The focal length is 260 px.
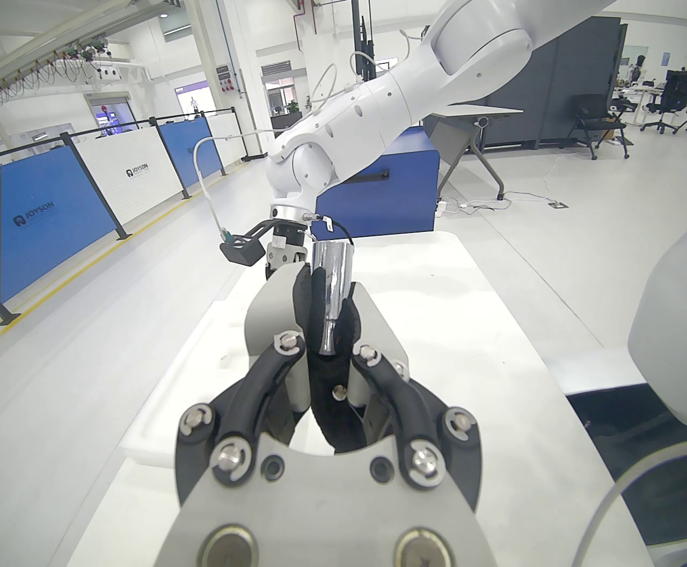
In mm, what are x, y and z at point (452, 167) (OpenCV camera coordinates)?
(1161, -1139, 2366)

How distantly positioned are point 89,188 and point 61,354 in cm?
212.8

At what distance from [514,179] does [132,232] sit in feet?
15.117

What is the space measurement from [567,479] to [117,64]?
25.146ft

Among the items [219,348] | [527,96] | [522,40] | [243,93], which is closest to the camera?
[522,40]

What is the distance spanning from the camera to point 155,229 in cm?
311.7

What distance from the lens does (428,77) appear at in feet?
1.083

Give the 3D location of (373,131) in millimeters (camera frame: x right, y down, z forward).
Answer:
(67, -233, 376)

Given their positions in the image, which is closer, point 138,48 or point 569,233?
point 569,233

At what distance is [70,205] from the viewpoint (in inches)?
97.40

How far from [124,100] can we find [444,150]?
20.855ft

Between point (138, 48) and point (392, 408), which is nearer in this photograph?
point (392, 408)

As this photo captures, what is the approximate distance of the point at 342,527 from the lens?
5.0 centimetres

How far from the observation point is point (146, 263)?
2346mm

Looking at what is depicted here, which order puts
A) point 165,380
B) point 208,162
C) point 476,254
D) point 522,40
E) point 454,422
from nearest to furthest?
1. point 454,422
2. point 522,40
3. point 165,380
4. point 476,254
5. point 208,162

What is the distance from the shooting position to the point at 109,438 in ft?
3.326

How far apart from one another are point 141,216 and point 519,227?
447.9cm

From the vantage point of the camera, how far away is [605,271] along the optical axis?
1.389m

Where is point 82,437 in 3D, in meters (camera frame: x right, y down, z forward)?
(-1.074, 0.648, 1.030)

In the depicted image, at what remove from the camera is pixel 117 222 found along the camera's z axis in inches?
116.93

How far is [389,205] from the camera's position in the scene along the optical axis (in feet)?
2.534

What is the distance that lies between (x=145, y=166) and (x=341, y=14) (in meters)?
5.193

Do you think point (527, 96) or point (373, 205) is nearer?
point (373, 205)
